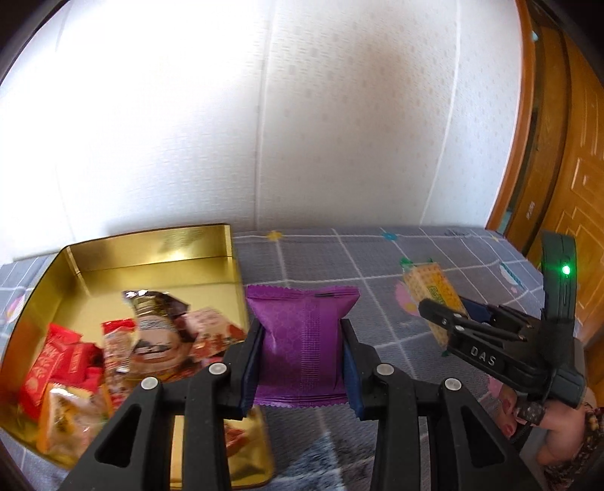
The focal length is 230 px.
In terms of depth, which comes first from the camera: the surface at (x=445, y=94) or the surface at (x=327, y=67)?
the surface at (x=327, y=67)

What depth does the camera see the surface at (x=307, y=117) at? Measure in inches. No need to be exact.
12 in

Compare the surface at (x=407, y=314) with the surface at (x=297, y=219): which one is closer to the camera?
the surface at (x=407, y=314)

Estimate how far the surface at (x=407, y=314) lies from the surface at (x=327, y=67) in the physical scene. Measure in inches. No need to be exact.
15 in

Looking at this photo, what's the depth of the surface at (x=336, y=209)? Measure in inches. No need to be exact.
17 in

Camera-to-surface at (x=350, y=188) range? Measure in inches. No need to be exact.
16 in

